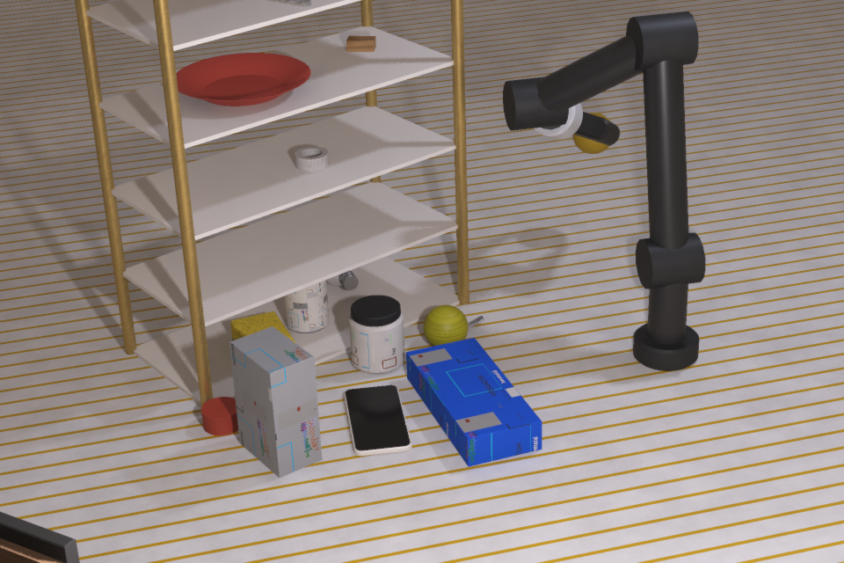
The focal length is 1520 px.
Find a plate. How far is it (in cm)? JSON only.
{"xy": [242, 78], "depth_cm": 216.0}
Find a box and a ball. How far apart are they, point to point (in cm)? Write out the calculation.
Box: at (474, 402), depth: about 205.7 cm
Ball: at (445, 325), depth: about 223.2 cm
Offset in the image plane: about 10.5 cm
Depth offset = 223.2 - 205.7 = 17.5 cm
Total distance = sqrt(offset in the image plane^2 + depth offset^2) = sqrt(10.5^2 + 17.5^2) = 20.4 cm
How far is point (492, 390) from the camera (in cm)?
208.3
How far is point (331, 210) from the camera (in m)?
2.39
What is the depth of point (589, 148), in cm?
243.4
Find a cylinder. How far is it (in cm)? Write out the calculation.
Location: (220, 416)
Edge pixels: (202, 418), (237, 414)
Size in the image = sqrt((237 - 202)^2 + (418 - 414)^2) = 35 px
Real size: about 4.8 cm
Depth = focal length * real size / size in the image = 1520 * 4.8 / 35 = 208.5 cm
